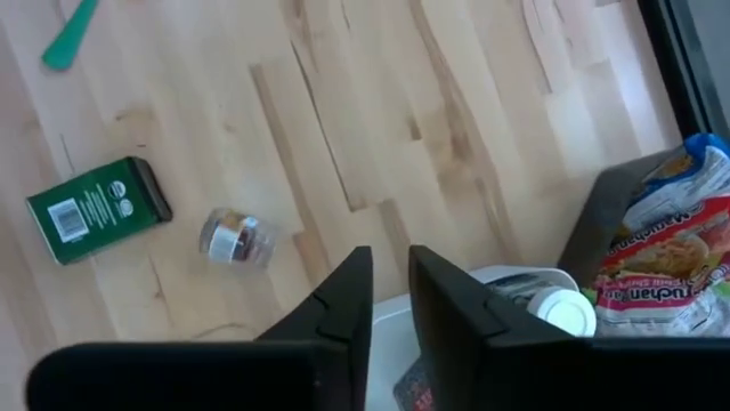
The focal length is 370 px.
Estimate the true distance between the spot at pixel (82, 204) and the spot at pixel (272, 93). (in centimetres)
About 17.5 centimetres.
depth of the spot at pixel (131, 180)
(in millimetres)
It's about 288 millimetres away.
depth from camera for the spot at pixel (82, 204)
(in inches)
The depth is 11.1 inches.
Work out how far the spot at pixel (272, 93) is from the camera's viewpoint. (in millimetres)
Looks like 334 millimetres.
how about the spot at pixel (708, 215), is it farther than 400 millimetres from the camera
no
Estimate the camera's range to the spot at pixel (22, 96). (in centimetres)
30.5 centimetres, roughly.
